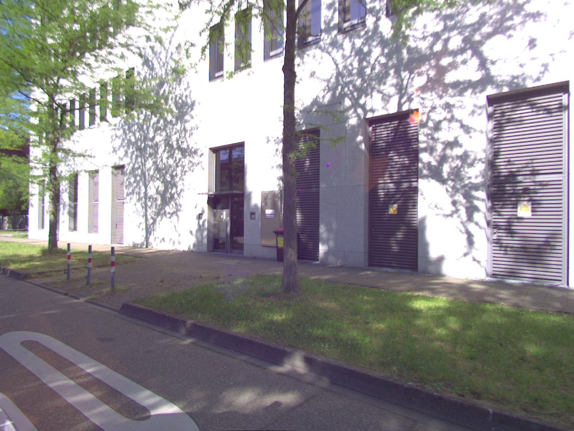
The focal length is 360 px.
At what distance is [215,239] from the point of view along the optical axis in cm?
1473

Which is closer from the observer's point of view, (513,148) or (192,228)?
(513,148)

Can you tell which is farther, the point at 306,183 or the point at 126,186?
the point at 126,186

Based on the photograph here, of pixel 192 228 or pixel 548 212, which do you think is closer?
pixel 548 212

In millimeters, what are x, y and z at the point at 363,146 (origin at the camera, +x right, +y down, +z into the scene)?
(2198, -1948, 10532)

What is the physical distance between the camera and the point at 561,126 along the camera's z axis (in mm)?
8140

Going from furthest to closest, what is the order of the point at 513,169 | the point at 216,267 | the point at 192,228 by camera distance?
the point at 192,228
the point at 216,267
the point at 513,169

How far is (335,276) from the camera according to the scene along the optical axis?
31.0 ft

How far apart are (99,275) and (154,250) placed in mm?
6849

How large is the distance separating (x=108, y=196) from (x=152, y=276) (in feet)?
39.2

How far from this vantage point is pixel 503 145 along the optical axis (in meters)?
8.73

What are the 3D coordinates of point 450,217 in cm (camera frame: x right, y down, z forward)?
(398, 6, 912)

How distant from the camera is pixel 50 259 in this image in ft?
42.3

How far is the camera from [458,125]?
908 centimetres

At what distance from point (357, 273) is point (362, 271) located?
1.27ft

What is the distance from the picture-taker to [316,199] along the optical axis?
38.5ft

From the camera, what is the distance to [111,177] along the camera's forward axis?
19654 millimetres

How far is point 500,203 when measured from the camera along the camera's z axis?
8735mm

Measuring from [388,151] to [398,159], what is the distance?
0.37 m

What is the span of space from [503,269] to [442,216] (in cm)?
171

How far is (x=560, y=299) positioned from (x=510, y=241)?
194 cm

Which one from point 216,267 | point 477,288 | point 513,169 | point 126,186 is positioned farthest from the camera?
point 126,186

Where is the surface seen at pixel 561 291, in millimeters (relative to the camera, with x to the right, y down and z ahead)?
(5596, 1519, 7776)
